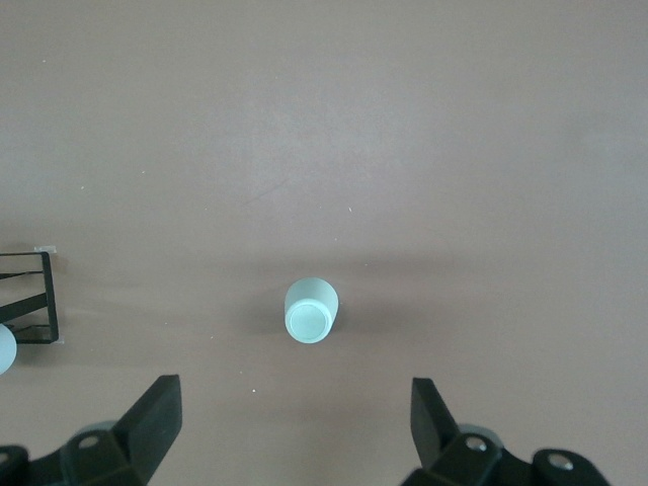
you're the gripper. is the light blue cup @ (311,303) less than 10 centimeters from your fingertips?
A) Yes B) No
B)

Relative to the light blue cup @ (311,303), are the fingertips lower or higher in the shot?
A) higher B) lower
B)

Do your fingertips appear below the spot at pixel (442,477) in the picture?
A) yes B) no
B)

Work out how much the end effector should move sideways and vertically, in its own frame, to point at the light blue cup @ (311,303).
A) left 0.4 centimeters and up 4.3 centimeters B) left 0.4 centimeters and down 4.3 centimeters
B)

